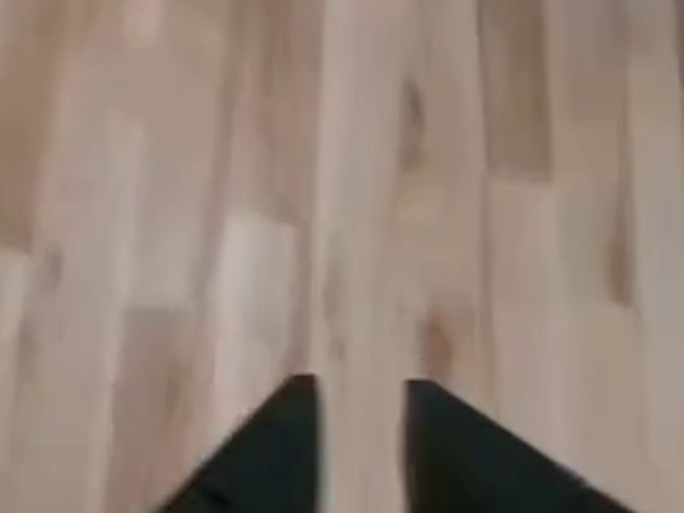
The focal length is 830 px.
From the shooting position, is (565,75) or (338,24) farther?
(565,75)

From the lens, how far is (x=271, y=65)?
0.43m

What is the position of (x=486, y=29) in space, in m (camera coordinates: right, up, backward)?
(0.081, 0.129, -0.479)

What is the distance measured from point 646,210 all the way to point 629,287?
49mm

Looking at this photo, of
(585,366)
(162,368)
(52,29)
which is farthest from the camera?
(585,366)

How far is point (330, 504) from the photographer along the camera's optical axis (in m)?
0.37

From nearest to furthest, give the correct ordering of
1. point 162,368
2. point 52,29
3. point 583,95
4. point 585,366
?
point 162,368 → point 52,29 → point 585,366 → point 583,95

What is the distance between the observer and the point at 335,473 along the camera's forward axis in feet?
1.24

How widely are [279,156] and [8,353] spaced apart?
0.16 metres

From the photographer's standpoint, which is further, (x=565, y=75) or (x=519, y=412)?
(x=565, y=75)

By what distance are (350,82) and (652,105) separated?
18.6 centimetres

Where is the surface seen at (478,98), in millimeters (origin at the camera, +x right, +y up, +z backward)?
(75, 87, -464)

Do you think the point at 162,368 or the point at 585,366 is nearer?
the point at 162,368

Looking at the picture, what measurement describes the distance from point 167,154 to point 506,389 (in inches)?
8.04

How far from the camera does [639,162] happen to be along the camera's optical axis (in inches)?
18.98

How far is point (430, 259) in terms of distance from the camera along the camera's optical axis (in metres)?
0.42

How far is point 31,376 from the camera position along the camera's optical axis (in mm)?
351

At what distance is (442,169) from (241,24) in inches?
5.15

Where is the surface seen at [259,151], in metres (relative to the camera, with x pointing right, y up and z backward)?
(-0.042, 0.052, -0.415)

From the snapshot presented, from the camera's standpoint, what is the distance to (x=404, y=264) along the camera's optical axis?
0.42m

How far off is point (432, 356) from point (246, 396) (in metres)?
0.10

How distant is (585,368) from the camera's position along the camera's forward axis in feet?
1.42

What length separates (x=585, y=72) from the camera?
0.49 meters
